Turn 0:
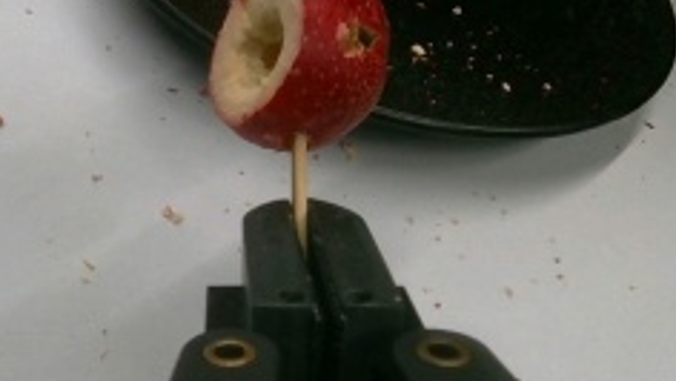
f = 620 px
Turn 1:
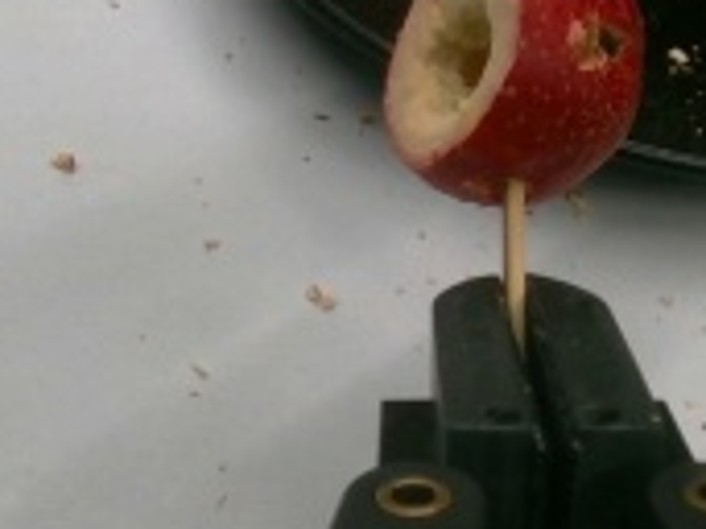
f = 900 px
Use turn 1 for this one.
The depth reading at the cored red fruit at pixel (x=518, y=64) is 8.2cm.
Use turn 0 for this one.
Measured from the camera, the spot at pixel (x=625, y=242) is 19.4cm away.
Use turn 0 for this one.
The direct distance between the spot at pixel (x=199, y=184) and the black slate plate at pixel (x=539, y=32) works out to 13.8cm.
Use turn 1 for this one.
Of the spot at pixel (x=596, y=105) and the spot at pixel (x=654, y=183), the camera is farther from the spot at pixel (x=654, y=183).
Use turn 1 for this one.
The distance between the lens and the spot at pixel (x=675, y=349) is 15.7cm.
